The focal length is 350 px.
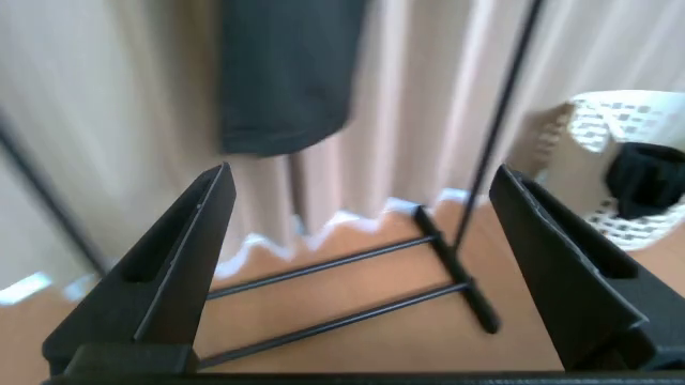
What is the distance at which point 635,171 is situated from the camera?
0.755m

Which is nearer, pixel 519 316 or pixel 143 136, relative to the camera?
pixel 143 136

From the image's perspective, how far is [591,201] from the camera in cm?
90.3

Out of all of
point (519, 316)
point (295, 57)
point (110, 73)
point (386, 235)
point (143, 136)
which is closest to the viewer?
point (295, 57)

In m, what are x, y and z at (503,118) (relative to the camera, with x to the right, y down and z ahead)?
(0.301, -0.136, 0.640)

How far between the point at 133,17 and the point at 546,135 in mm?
1068

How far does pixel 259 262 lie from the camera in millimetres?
975

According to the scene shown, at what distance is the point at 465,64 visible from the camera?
0.763 m

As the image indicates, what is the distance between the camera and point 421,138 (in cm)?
92.4

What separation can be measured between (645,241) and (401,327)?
71.0 cm

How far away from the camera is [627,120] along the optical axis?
1.055 meters

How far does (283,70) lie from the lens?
0.770ft

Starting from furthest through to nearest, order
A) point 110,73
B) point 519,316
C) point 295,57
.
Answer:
1. point 519,316
2. point 110,73
3. point 295,57

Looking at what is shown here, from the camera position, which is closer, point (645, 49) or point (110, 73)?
point (110, 73)

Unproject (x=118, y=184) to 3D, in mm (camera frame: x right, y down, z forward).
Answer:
(-479, -17, 755)

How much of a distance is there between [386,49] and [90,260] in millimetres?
663

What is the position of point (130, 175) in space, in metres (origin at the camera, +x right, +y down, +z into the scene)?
(-0.453, -0.035, 0.755)

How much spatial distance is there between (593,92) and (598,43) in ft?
0.703

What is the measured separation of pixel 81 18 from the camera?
549 mm

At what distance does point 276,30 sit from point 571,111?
1.035m

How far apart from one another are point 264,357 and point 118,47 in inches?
26.71

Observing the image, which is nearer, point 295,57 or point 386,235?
point 295,57

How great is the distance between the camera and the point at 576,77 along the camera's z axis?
2.999 ft
